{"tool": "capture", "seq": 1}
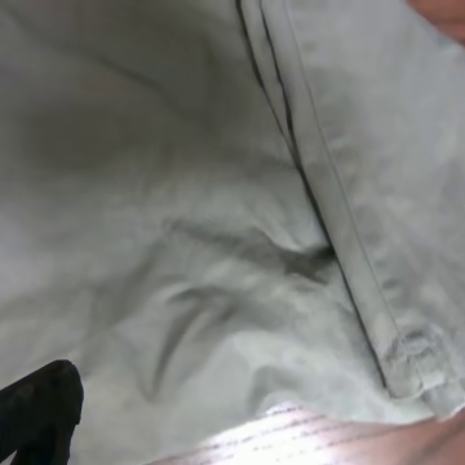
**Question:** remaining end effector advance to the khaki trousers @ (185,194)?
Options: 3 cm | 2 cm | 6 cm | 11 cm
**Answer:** 11 cm

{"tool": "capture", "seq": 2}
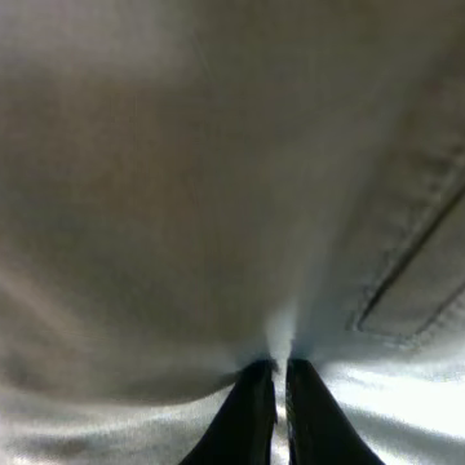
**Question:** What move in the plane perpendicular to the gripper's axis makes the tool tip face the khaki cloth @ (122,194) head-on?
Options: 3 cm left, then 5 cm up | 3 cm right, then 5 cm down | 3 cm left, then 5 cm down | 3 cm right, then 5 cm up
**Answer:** 3 cm left, then 5 cm up

